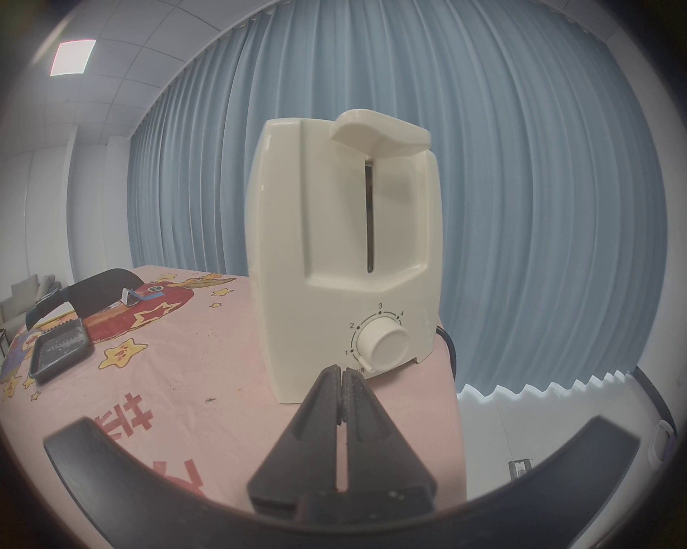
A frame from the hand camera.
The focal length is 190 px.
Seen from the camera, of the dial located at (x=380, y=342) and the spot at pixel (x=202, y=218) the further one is the spot at pixel (x=202, y=218).
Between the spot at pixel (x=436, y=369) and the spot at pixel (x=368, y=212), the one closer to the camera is the spot at pixel (x=368, y=212).
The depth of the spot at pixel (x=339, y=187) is 0.089 metres.
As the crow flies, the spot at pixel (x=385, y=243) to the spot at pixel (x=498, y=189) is 0.804 metres.
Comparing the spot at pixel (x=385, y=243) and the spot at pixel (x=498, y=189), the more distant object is the spot at pixel (x=498, y=189).
